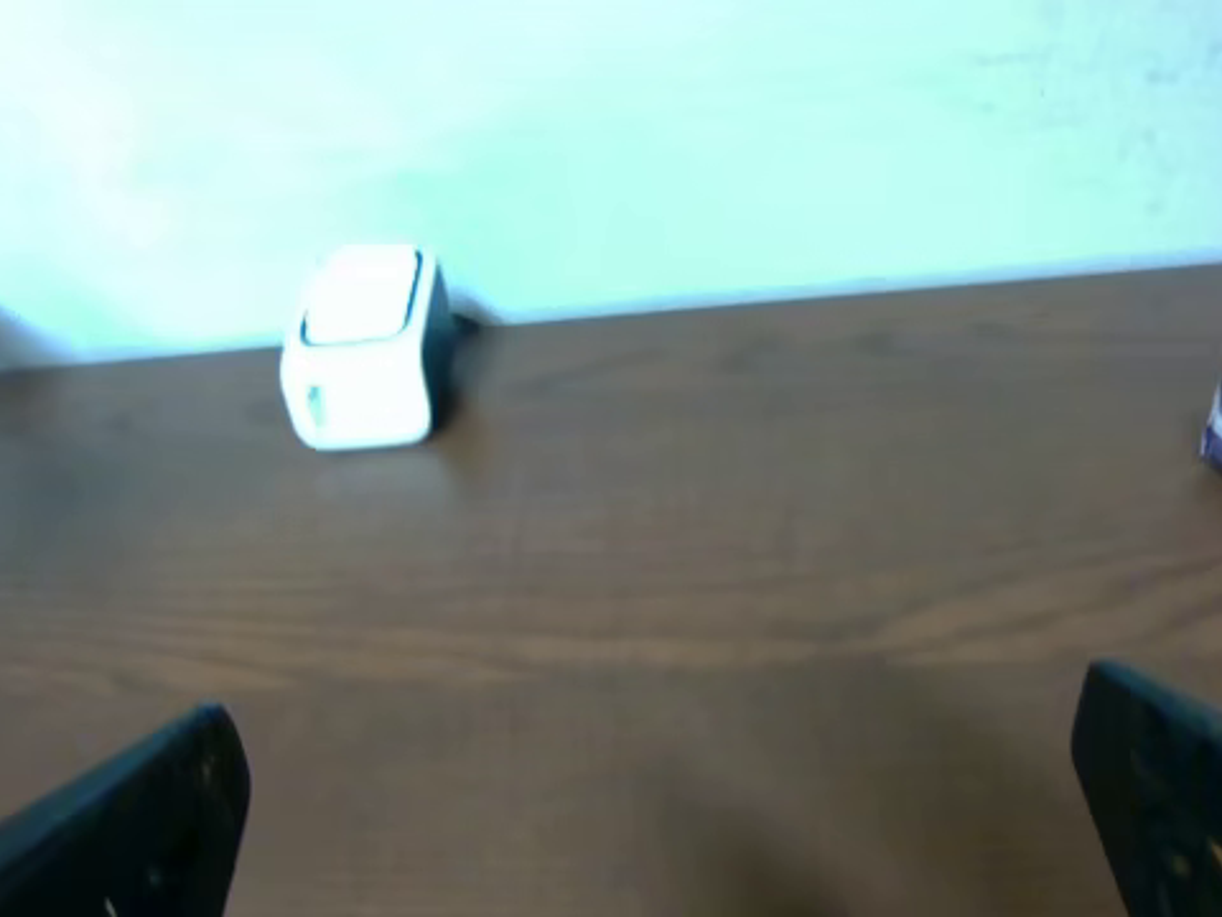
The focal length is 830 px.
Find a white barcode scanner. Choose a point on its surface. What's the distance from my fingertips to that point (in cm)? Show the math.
Where the fingertips would meet: pixel (632, 758), depth ≈ 9.5 cm
White barcode scanner: pixel (367, 360), depth ≈ 49.2 cm
Forward = object depth - fingertip depth = 49.2 - 9.5 = 39.7 cm
Right of the fingertips ≈ -15.9 cm
Down from the fingertips ≈ -9.1 cm
Distance = √(forward² + right² + down²) = √(39.7² + (-15.9)² + (-9.1)²) = 43.7 cm
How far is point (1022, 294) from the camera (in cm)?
57.6
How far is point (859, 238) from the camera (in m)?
0.575
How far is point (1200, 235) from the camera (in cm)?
56.1
